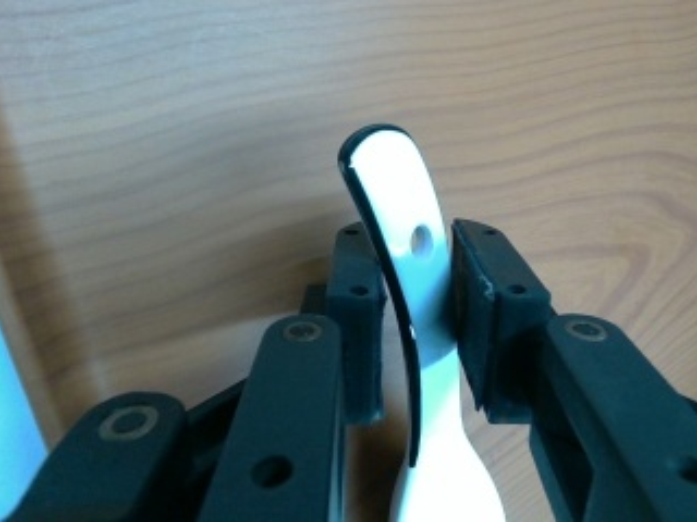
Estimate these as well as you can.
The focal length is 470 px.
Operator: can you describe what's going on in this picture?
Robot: two black gripper fingers are closed around a pale, slim object with a rounded end and a hole in it. behind it is a light brown wood-grain surface, and a bit of something bright blue shows at the left edge.
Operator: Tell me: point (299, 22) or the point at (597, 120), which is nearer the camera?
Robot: Point (299, 22).
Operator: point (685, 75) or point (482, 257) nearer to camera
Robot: Point (482, 257).
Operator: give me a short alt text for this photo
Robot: a robot gripper holds a white utensil-like object with a dark edge and a small hole above a wood-grain surface.
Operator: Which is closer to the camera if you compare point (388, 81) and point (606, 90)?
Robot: Point (388, 81).
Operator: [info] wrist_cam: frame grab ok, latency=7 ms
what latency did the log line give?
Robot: 7 ms
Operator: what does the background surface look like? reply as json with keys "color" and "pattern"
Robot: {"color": "light brown", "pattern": "wood grain"}
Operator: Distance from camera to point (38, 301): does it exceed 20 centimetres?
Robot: No.
